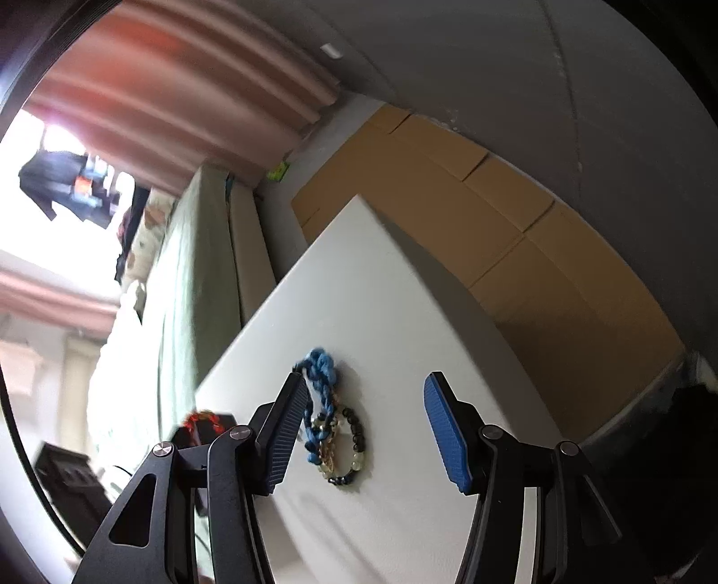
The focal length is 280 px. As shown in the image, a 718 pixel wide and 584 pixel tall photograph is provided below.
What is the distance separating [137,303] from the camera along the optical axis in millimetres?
1292

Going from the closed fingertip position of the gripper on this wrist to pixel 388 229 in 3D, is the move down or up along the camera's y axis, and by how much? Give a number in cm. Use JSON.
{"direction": "up", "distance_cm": 10.2}

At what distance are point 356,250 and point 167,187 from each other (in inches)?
62.20

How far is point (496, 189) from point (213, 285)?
2.590ft

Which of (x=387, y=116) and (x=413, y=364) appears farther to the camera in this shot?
(x=387, y=116)

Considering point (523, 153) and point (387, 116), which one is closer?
point (523, 153)

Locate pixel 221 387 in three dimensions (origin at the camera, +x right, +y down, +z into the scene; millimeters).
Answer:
(-203, 112, 349)

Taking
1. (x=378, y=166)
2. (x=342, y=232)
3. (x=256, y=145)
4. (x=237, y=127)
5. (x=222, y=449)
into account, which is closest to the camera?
(x=222, y=449)

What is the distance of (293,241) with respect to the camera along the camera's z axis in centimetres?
111.8

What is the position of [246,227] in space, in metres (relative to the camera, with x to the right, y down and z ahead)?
(-0.483, -0.335, 1.045)

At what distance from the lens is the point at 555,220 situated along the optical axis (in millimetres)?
487

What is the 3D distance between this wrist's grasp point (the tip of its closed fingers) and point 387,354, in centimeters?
6.4

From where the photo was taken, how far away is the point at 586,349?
402mm

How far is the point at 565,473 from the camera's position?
2.07 inches

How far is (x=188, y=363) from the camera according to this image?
49.1cm

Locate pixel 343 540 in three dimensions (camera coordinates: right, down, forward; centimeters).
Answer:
(-1.6, 19.2, 17.0)

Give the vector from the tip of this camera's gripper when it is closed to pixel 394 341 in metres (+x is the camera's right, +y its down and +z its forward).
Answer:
(0.021, -0.014, 0.060)

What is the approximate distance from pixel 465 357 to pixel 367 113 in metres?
1.279

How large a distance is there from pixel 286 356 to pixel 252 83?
55.04 inches

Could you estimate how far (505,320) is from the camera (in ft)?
1.734

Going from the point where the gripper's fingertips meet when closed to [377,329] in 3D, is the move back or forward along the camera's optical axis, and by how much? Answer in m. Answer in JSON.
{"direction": "forward", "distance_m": 0.072}

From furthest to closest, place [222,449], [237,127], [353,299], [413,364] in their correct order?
1. [237,127]
2. [353,299]
3. [413,364]
4. [222,449]

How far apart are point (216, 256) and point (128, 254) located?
4.402 ft

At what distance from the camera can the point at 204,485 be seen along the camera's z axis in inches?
2.49

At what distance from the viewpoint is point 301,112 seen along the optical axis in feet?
3.792

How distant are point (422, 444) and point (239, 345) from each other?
10.56 inches

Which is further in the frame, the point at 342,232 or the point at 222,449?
the point at 342,232
